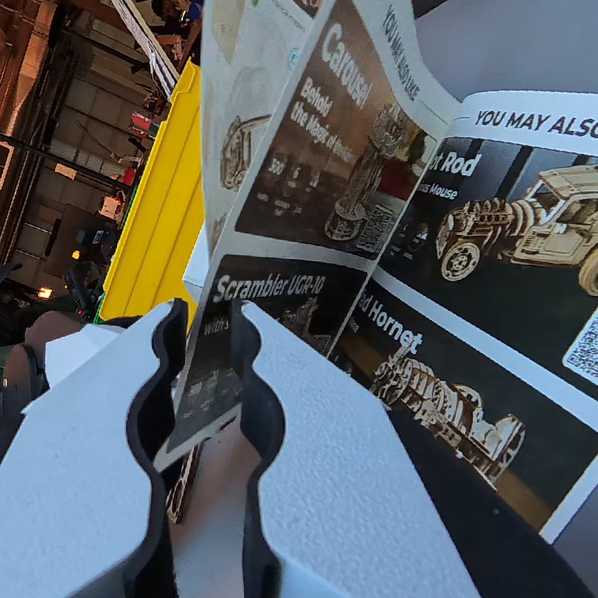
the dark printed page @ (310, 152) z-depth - 16 centimeters
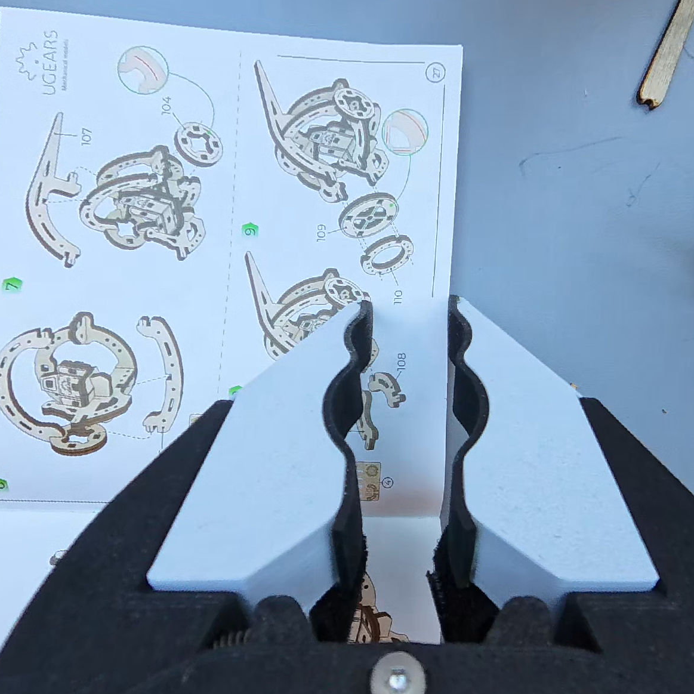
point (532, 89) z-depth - 16 centimeters
